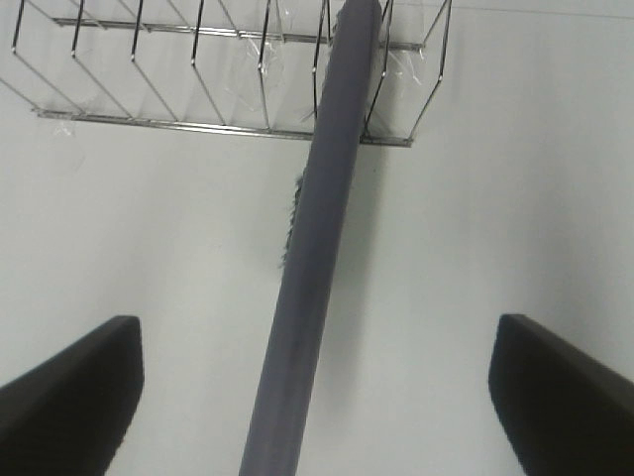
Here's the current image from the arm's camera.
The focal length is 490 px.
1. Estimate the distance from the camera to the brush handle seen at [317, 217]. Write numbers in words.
Eleven inches.
